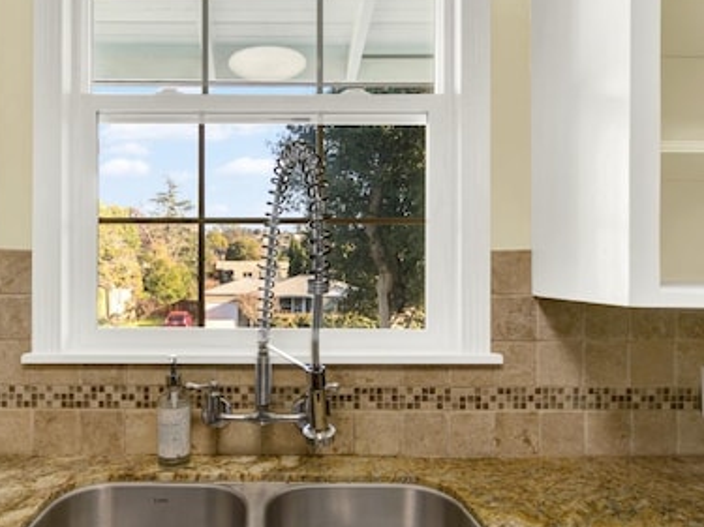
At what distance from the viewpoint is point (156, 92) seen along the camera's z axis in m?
1.48

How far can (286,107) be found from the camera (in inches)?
59.2

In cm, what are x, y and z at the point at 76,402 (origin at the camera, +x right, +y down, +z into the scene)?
(-65, 33, 135)

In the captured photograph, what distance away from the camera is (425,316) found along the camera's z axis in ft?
5.18

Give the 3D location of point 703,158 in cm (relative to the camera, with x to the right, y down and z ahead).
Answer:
(67, -21, 129)

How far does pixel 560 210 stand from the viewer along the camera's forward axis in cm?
141

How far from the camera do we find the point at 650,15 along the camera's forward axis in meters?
1.17

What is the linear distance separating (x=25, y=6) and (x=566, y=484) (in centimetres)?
162

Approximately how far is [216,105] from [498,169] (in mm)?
705

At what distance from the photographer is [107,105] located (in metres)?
1.44

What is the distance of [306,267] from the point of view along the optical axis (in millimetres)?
1552

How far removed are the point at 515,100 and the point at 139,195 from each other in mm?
956

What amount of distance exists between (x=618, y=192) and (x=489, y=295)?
0.39m

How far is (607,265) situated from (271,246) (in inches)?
26.3

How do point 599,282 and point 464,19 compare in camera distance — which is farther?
point 464,19

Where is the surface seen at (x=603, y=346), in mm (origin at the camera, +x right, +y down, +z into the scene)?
(580, 194, 1531)

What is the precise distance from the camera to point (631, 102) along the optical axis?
117cm

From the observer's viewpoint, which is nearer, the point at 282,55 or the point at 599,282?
the point at 599,282

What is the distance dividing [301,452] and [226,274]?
0.48 meters

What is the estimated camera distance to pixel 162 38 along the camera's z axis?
150cm
